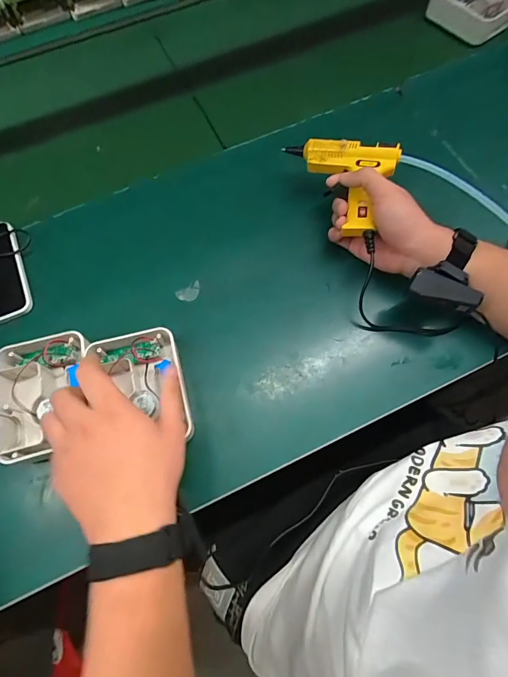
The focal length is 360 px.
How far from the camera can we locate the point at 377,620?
27.8 centimetres

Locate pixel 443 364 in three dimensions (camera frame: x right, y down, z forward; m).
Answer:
(0.223, 0.030, 0.433)

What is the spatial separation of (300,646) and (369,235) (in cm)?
46.1

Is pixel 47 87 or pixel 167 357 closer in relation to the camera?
pixel 167 357

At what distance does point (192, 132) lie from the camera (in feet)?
2.272

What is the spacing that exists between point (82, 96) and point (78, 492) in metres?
0.852

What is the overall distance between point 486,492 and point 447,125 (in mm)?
567

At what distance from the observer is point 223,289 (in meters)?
0.528

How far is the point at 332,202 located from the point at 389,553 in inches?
15.60

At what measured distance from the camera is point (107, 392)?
315 mm

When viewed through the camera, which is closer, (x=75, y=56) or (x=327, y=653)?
(x=327, y=653)

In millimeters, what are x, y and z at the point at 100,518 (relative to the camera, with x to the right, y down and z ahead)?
(-114, 133, 270)

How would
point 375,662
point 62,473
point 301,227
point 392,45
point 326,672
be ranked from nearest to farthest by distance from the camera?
point 375,662
point 62,473
point 326,672
point 301,227
point 392,45

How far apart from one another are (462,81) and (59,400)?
748 millimetres

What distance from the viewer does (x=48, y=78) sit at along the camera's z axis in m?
0.730

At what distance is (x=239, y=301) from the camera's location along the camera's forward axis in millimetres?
531

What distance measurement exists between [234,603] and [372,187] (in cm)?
54.1

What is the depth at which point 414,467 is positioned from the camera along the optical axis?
420 mm

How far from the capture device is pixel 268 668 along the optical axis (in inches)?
17.45

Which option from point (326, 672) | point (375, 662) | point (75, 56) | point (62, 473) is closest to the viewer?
point (375, 662)

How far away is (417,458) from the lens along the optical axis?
0.422 metres

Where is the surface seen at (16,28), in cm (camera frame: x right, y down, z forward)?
(-44.8, -58.4, 65.1)

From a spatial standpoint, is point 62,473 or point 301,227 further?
point 301,227
